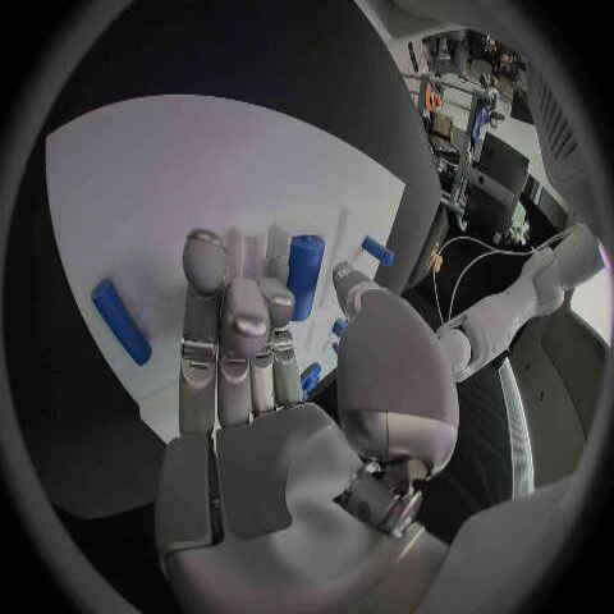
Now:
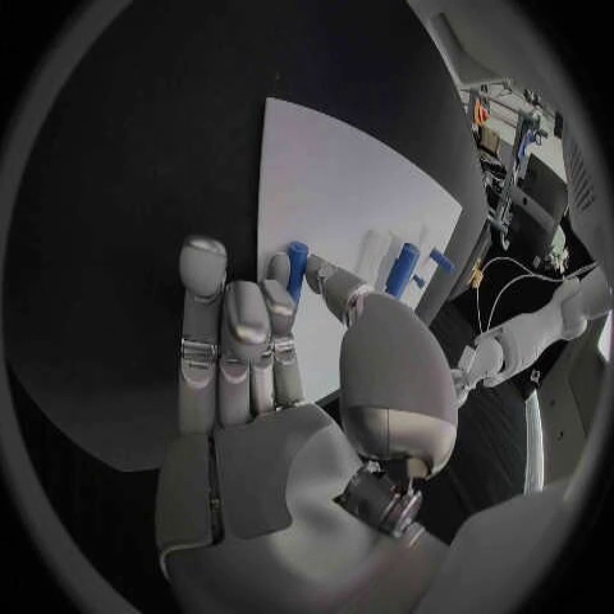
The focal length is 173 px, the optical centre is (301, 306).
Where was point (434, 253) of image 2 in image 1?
[368, 244]
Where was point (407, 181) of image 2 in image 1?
[291, 145]
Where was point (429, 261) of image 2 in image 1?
[362, 254]
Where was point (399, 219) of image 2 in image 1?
[290, 203]
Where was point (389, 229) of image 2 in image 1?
[273, 221]
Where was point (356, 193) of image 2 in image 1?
[186, 185]
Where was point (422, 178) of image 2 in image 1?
[324, 140]
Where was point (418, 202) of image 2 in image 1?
[324, 176]
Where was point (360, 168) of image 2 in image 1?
[183, 147]
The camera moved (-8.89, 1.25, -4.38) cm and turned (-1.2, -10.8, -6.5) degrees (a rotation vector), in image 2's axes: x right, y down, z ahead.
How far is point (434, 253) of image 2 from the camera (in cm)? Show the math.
In image 1: (368, 244)
Lens distortion: too large to triangulate
Estimated depth ~ 23.3 cm
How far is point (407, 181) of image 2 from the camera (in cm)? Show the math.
In image 1: (291, 145)
Lens distortion: too large to triangulate
Estimated depth ~ 14.4 cm
